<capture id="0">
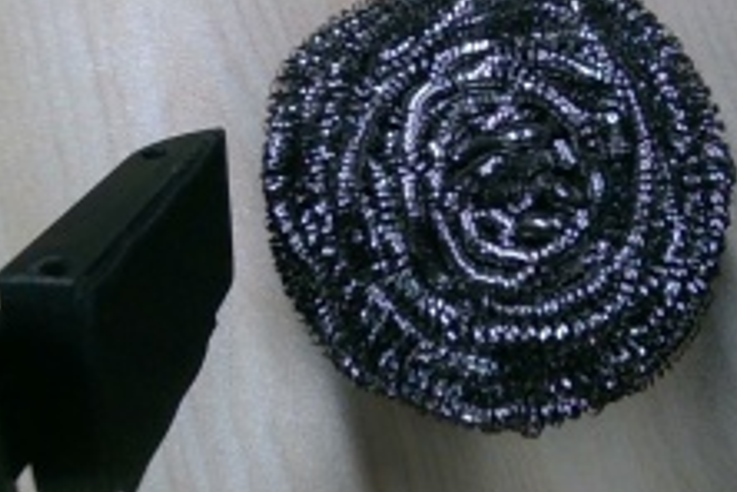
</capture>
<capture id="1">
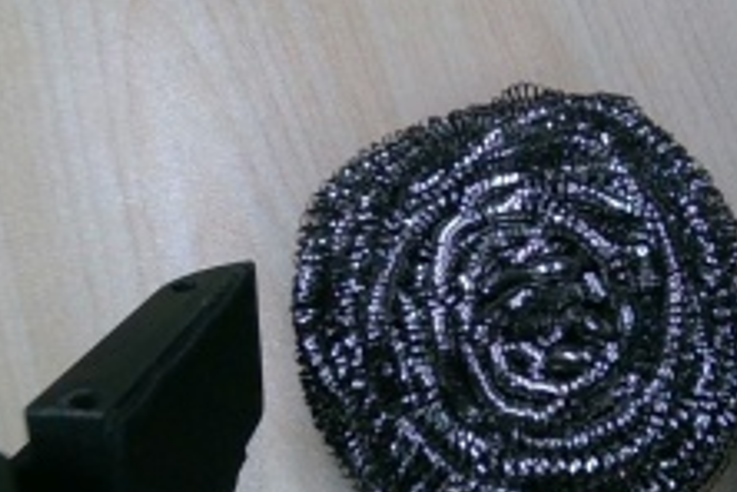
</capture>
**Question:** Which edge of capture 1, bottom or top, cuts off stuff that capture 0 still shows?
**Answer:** bottom

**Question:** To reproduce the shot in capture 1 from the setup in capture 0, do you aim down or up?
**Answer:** up

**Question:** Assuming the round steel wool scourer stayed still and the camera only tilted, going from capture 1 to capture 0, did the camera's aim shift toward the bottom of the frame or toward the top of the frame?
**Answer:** toward the bottom of the frame

